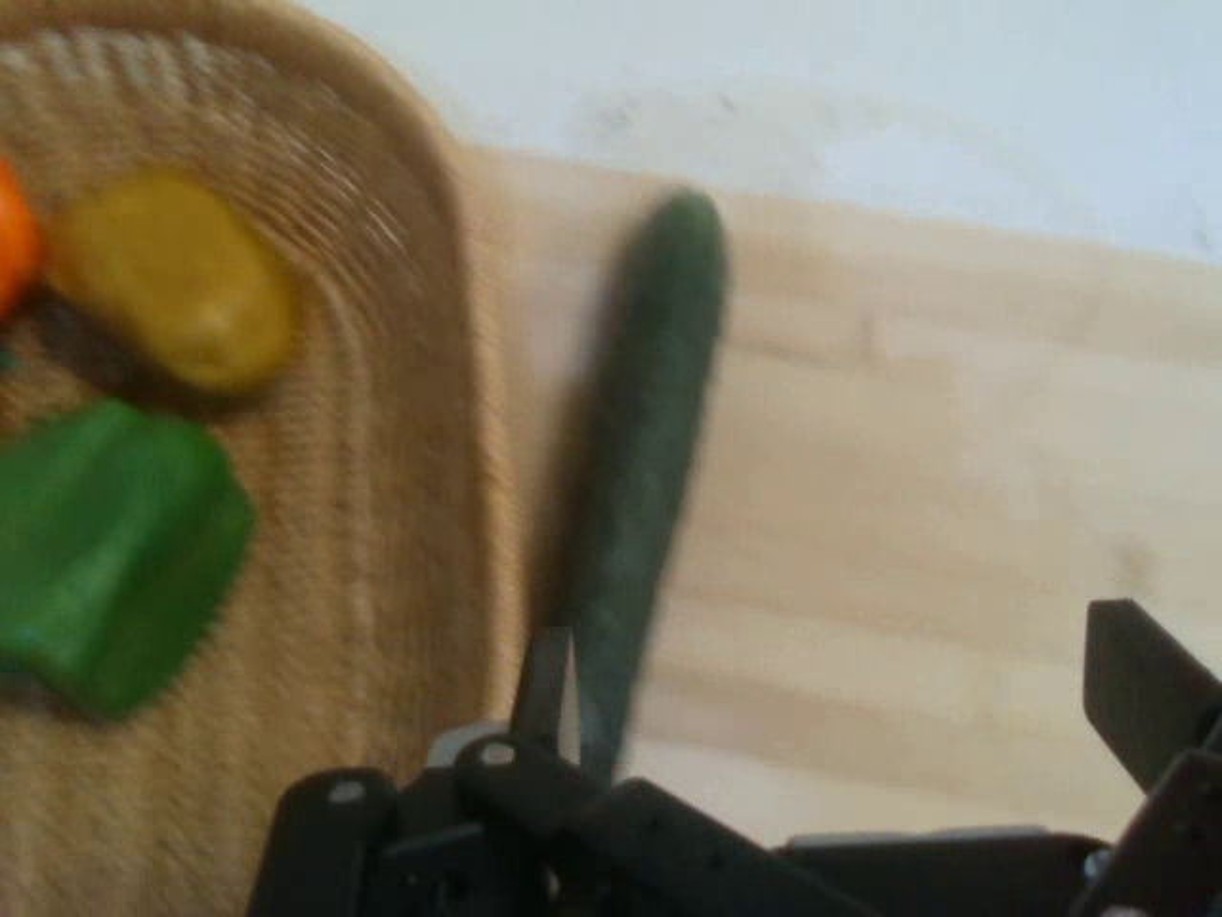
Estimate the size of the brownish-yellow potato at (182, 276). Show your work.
Actual size ≈ 7.8 cm
Edges: (80, 200), (291, 358)
Size in pixels = √((291 - 80)² + (358 - 200)²) = 264 px
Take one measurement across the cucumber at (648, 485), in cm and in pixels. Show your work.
Actual size ≈ 3.1 cm
Edges: (587, 473), (685, 493)
Size in pixels = √((685 - 587)² + (493 - 473)²) = 100 px
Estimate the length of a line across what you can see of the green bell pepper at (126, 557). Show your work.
Actual size ≈ 8.4 cm
Edges: (126, 405), (126, 713)
Size in pixels = 713 - 405 = 308 px
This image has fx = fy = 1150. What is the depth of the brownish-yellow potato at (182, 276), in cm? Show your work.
Distance from the camera = focal length · actual size / size in pixels = 1150 · 7.8 / 264 = 34.0 cm
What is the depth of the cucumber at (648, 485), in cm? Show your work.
Distance from the camera = focal length · actual size / size in pixels = 1150 · 3.1 / 100 = 35.6 cm
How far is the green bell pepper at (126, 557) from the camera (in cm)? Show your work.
Distance from the camera = focal length · actual size / size in pixels = 1150 · 8.4 / 308 = 31.4 cm
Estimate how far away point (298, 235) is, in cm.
39.7
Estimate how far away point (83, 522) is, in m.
0.30
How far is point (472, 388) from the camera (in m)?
0.32
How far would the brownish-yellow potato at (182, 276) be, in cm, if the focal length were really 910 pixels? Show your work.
Distance from the camera = focal length · actual size / size in pixels = 910 · 7.8 / 264 = 26.9 cm
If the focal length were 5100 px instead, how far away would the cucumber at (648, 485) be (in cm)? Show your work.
Distance from the camera = focal length · actual size / size in pixels = 5100 · 3.1 / 100 = 158.1 cm
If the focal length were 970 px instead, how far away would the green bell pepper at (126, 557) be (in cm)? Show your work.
Distance from the camera = focal length · actual size / size in pixels = 970 · 8.4 / 308 = 26.5 cm
